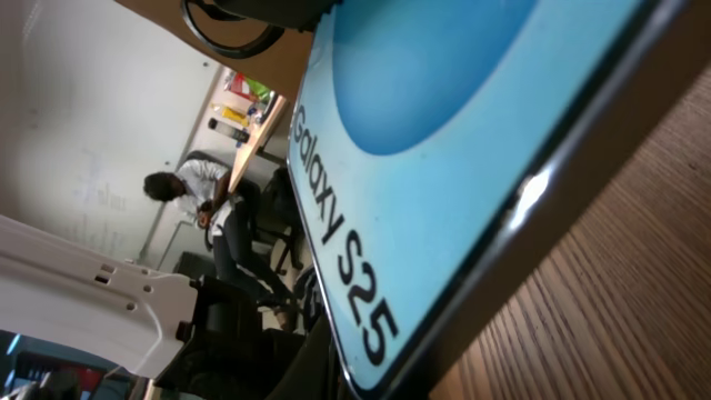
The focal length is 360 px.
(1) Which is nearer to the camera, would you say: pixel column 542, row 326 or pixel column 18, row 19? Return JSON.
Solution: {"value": "pixel column 542, row 326"}
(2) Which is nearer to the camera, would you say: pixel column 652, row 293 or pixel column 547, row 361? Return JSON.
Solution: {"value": "pixel column 652, row 293"}
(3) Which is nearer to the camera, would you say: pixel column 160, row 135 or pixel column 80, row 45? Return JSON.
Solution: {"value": "pixel column 80, row 45"}
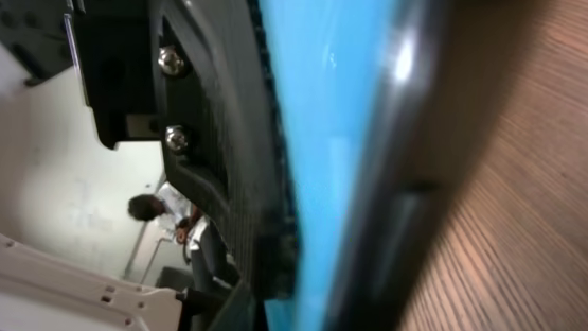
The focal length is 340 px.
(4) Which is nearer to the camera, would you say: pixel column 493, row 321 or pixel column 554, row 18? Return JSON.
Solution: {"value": "pixel column 493, row 321"}
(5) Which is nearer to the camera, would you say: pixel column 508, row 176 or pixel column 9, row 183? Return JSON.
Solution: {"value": "pixel column 508, row 176"}
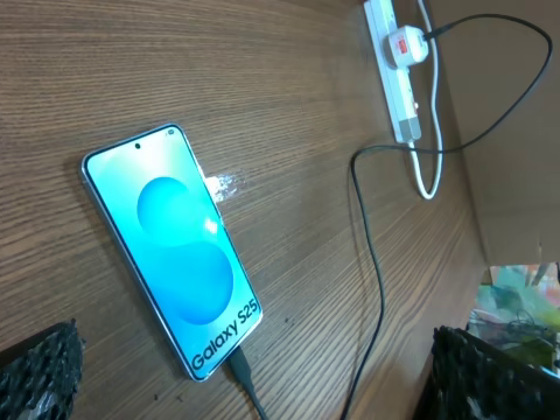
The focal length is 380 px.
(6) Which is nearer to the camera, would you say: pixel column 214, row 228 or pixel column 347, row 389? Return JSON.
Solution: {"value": "pixel column 214, row 228"}
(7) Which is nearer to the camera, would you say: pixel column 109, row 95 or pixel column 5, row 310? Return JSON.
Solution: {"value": "pixel column 5, row 310"}
